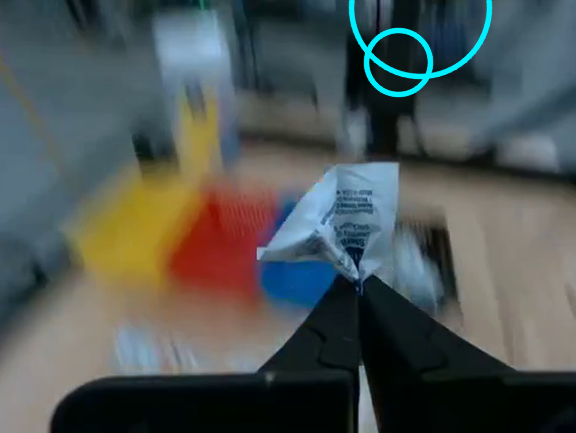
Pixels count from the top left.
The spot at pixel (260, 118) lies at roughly 83 centimetres from the camera.
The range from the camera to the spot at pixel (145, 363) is 41 centimetres.
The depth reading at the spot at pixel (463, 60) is 91 centimetres.
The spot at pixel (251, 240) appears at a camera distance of 55 centimetres.
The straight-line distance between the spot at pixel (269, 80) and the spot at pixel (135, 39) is 275 centimetres.
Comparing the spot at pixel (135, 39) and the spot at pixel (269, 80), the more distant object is the spot at pixel (135, 39).
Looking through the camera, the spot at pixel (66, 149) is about 235 centimetres away.
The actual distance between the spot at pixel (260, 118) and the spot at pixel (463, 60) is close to 52 centimetres.
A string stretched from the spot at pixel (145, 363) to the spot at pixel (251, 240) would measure 21 centimetres.
